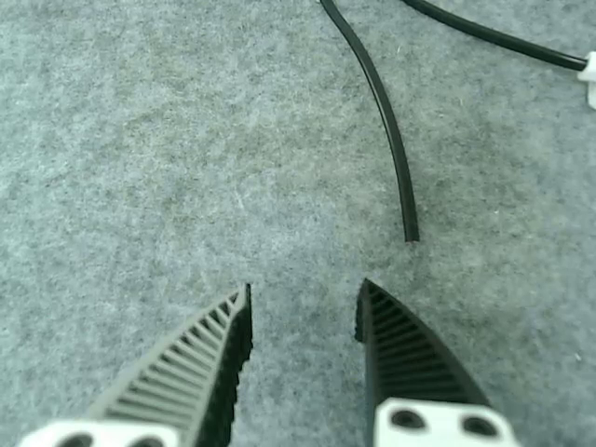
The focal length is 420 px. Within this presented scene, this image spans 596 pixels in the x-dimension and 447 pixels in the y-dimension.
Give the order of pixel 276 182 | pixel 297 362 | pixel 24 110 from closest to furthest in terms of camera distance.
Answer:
pixel 297 362
pixel 276 182
pixel 24 110

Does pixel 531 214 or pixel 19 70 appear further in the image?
pixel 19 70

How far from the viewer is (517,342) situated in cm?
15.1

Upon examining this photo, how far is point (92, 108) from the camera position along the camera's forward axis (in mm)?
194

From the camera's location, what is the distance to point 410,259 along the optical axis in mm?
163

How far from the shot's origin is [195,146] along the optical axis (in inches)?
7.25

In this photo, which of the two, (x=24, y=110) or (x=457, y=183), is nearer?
(x=457, y=183)

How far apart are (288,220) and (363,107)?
0.06 meters

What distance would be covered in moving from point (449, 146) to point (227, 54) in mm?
110

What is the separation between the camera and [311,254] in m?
0.17

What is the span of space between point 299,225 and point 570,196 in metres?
0.11

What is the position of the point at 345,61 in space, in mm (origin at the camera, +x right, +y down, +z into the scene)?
(23, -75, 194)

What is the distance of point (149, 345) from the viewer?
0.522 feet

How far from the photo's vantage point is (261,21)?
0.20 metres

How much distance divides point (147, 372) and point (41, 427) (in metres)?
0.10

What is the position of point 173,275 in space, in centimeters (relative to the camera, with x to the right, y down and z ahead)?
(-4.8, 2.0, 16.6)

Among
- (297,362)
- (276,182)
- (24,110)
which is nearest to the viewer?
(297,362)

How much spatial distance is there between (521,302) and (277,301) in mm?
91

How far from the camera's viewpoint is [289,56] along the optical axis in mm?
197

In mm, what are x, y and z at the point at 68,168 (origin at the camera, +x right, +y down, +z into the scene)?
(-100, -24, 185)

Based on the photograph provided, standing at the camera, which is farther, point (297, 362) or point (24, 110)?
point (24, 110)

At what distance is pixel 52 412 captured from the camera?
0.15 meters
